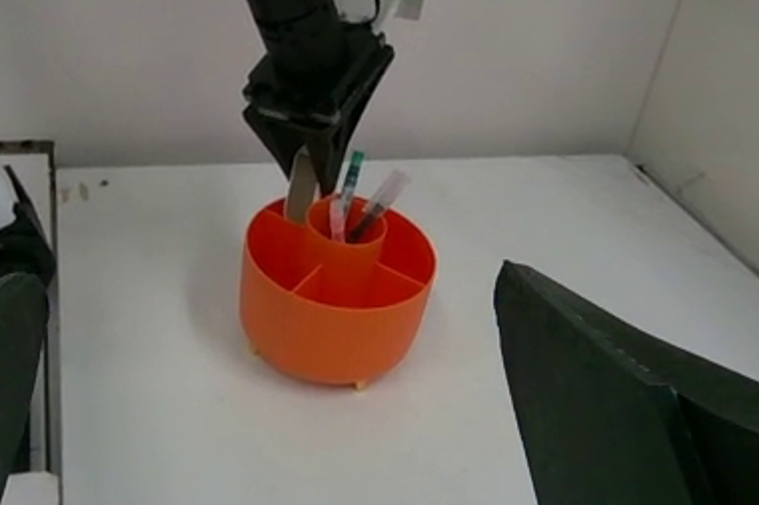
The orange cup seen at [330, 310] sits 41.2 centimeters from the gripper's fingertips.
